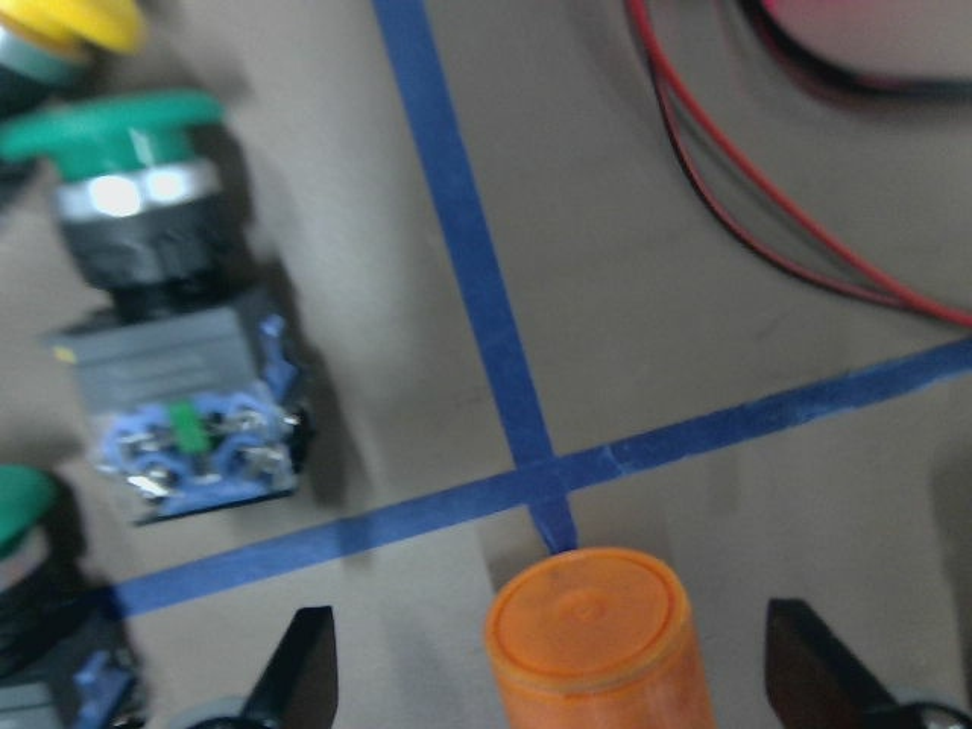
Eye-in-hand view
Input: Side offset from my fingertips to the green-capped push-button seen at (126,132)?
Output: 0.082 m to the left
